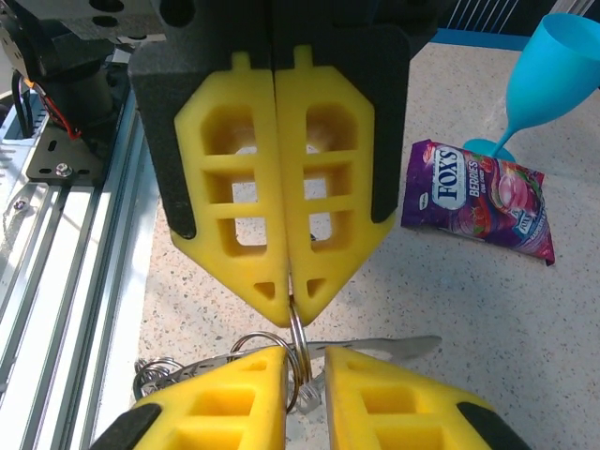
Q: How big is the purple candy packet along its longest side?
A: 15.3 centimetres
